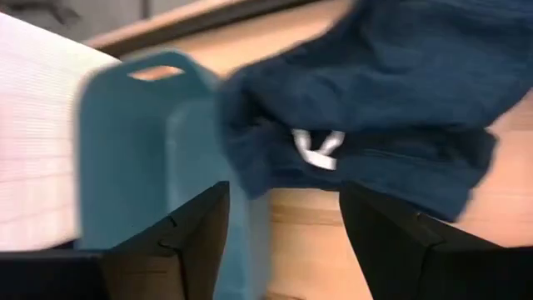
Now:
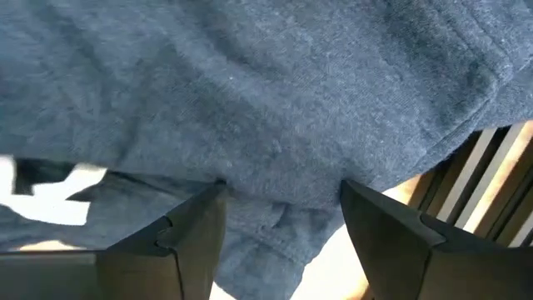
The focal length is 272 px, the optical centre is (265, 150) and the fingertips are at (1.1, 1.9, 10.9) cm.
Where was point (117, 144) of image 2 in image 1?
[348, 117]
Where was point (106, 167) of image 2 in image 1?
[344, 131]
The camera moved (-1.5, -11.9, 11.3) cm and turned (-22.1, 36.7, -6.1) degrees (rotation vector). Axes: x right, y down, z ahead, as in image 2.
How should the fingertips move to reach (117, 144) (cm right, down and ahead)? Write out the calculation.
In image 1: (348, 117)
Lens distortion: small
Without the rotation = (348, 117) rotated by (22.1, -36.7, 6.1) degrees = (175, -5)
Parallax in y = -5 - 144 = -149 px
Pixels from centre = -5 - 150 = -155 px
Depth = (focal length · move down - pixels from centre · move ahead) / parallax = (272 · (-11.9) - (-155) · 11.3) / (-149) = (-3236.8 - (-1751.5)) / (-149) = -1485.3 / (-149) = 10.0 cm
Right of the camera = (x - centre x) · depth / focal length = (117 - 265) · 10.0 / 272 = -5.4 cm
Down from the camera = (y - centre y) · depth / focal length = (144 - 150) · 10.0 / 272 = -0.2 cm
From the fingertips = (right, down, depth) - fingertips = (-5.4, -0.2, 10.0) - (1.1, 1.9, 10.9) = (-6.5, -2.1, -0.9) cm
Between the fingers? no
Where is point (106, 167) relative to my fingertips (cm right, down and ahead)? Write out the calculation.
In image 1: (344, 131)
Lens distortion: small
Without the rotation = (344, 131) rotated by (22.1, -36.7, 6.1) degrees = (168, 11)
Parallax in y = 11 - 167 = -156 px
Pixels from centre = 11 - 150 = -139 px
Depth = (focal length · move down - pixels from centre · move ahead) / parallax = (272 · (-11.9) - (-139) · 11.3) / (-156) = (-3236.8 - (-1570.7)) / (-156) = -1666.1 / (-156) = 10.7 cm
Right of the camera = (x - centre x) · depth / focal length = (106 - 265) · 10.7 / 272 = -6.3 cm
Down from the camera = (y - centre y) · depth / focal length = (167 - 150) · 10.7 / 272 = 0.7 cm
From the fingertips = (right, down, depth) - fingertips = (-6.3, 0.7, 10.7) - (1.1, 1.9, 10.9) = (-7.4, -1.2, -0.2) cm
Between the fingers? no
